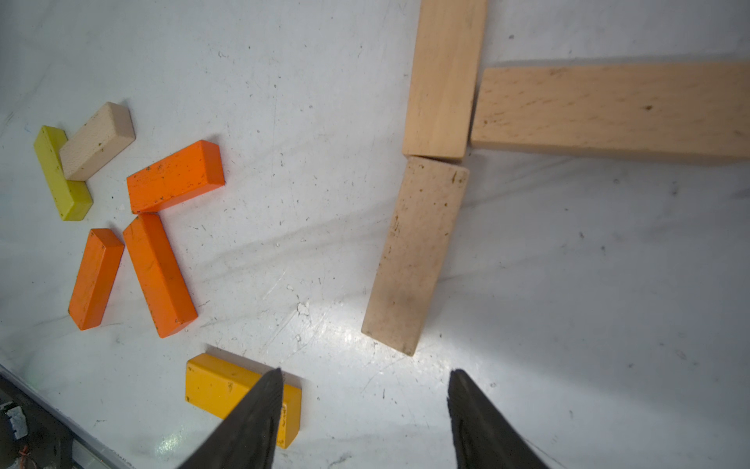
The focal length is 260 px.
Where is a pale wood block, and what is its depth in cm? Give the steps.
Pixel: (413, 255)
Endpoints: (388, 346), (440, 161)
Size in the image = √((440 - 388)² + (346 - 161)²) = 192 px
Real size ≈ 8.9 cm
Depth = focal length × real size / size in the image = 260 × 8.9 / 192 = 12.1 cm
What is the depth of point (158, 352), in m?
0.226
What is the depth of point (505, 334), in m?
0.127
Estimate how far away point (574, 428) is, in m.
0.118
